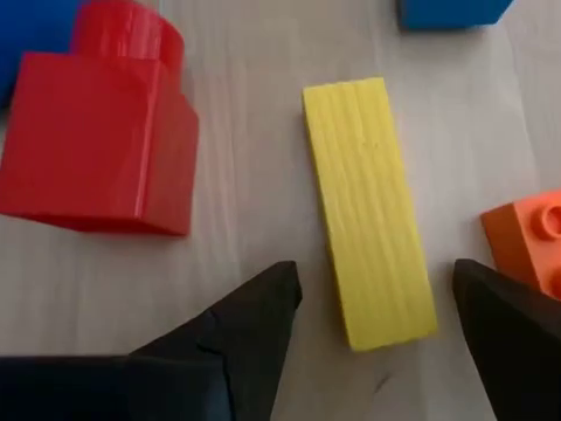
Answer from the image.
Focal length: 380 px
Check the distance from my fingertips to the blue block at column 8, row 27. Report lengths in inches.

about 4.5 inches

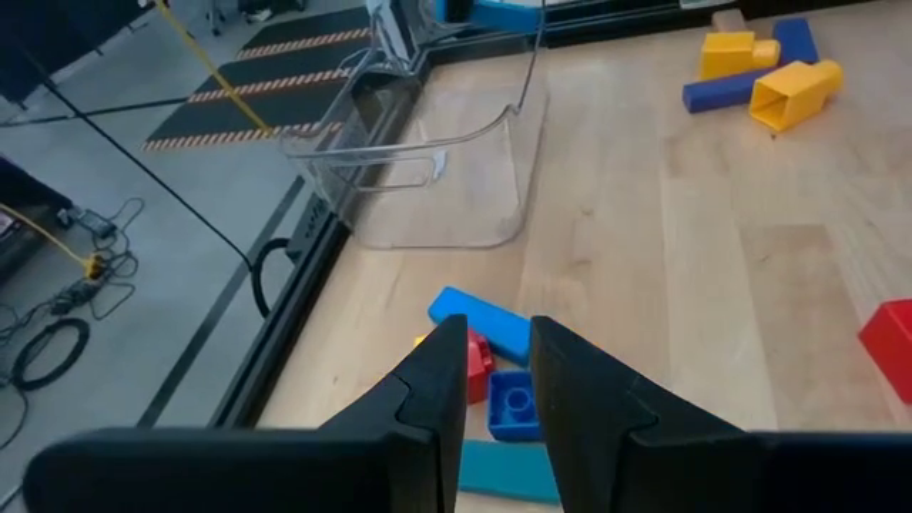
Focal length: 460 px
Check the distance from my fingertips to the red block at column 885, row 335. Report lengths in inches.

about 8.9 inches

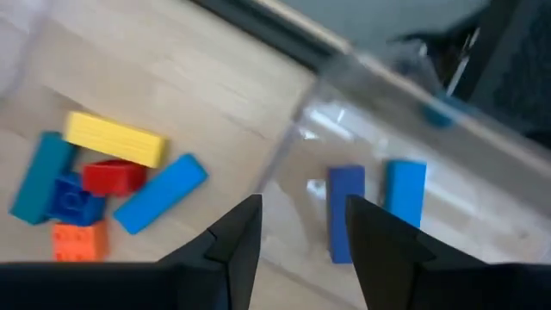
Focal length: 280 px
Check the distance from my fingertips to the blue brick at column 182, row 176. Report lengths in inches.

about 5.2 inches

